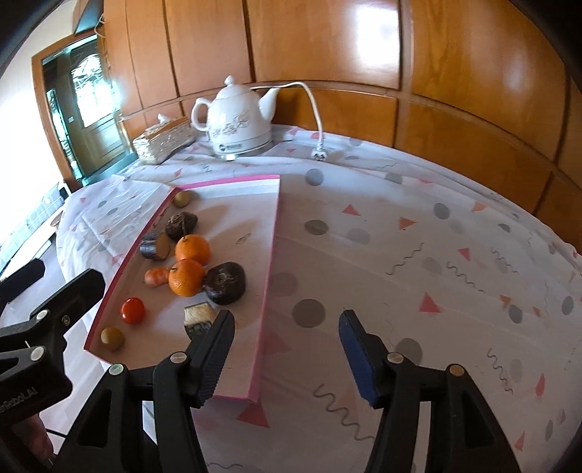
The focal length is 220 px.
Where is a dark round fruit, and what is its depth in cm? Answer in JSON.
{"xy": [225, 281], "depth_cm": 20.4}
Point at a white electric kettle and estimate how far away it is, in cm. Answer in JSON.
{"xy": [239, 119], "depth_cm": 40.7}
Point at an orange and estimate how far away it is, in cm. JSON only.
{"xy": [186, 275], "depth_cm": 20.1}
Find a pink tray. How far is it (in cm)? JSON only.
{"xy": [235, 211], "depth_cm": 32.0}
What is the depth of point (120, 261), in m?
0.273
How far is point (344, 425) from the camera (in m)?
0.132
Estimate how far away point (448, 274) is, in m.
0.225
